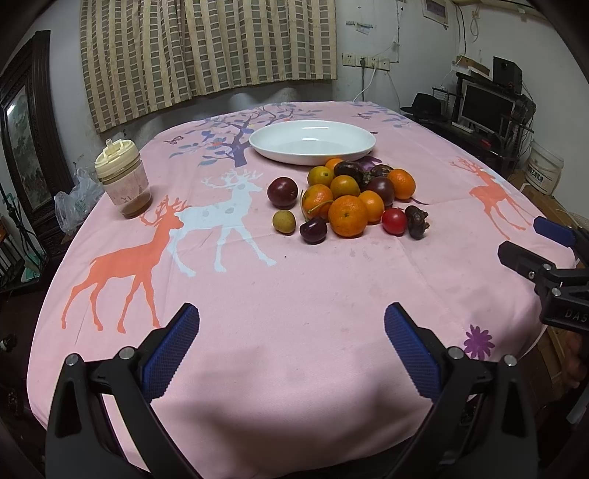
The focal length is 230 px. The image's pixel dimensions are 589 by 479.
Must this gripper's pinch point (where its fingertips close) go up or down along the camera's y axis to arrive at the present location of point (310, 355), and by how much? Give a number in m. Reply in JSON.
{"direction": "down", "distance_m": 0.050}

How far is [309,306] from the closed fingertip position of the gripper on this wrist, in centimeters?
6.3

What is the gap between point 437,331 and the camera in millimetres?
151

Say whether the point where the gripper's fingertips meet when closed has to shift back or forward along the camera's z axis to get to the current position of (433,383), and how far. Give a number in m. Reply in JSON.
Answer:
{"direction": "back", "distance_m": 0.075}

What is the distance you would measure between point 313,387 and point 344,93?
147.2 centimetres

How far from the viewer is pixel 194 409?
4.85 inches

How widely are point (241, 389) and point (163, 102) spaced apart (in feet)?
4.054

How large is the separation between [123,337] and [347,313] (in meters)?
0.219

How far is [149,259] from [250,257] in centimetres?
13.3

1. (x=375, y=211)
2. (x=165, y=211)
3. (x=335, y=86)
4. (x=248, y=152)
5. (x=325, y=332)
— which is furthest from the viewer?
(x=335, y=86)

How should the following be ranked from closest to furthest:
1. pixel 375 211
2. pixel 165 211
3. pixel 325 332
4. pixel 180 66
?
pixel 325 332 < pixel 375 211 < pixel 165 211 < pixel 180 66

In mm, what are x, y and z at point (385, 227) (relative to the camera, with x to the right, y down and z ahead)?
(108, -18, 243)

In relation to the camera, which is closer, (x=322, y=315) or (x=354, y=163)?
(x=322, y=315)

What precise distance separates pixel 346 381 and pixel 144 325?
19.0 centimetres

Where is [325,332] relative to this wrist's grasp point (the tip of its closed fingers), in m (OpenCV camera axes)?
(0.028, 0.037, 0.039)

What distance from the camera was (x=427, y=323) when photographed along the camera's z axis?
159 mm

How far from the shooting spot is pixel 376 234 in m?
0.245

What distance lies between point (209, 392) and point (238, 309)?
0.260 feet

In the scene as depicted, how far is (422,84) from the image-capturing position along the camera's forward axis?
3.632ft

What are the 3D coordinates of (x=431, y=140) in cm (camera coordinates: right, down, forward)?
(37.0, -27.0, 47.0)

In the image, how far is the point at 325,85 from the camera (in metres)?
1.103

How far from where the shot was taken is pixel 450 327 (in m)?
0.150

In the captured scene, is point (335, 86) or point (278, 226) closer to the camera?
point (278, 226)

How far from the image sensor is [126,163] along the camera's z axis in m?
0.264

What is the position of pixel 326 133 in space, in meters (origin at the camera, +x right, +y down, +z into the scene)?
(0.084, -0.259, 0.492)

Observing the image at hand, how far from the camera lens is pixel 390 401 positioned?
12.0 cm

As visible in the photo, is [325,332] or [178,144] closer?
[325,332]
